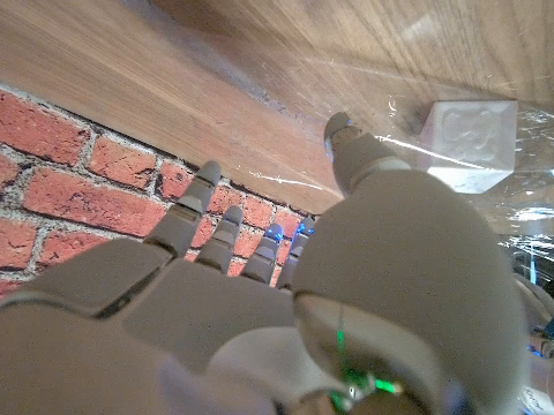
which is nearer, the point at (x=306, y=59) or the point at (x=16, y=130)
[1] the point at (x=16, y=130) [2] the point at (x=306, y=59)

[2]

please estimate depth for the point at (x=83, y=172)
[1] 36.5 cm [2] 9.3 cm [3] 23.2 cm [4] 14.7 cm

[1]

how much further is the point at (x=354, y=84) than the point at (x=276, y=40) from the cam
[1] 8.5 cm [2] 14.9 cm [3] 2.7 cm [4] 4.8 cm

[3]

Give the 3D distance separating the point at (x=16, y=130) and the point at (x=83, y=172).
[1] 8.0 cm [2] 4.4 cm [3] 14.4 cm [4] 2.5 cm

[1]

